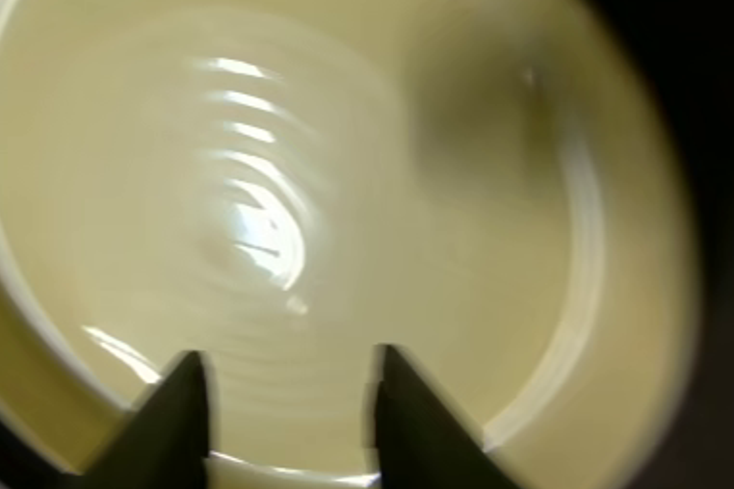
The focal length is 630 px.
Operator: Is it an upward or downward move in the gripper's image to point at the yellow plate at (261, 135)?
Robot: up
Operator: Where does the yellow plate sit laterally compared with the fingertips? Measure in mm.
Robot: 4 millimetres left
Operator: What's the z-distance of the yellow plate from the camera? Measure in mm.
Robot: around 143 millimetres
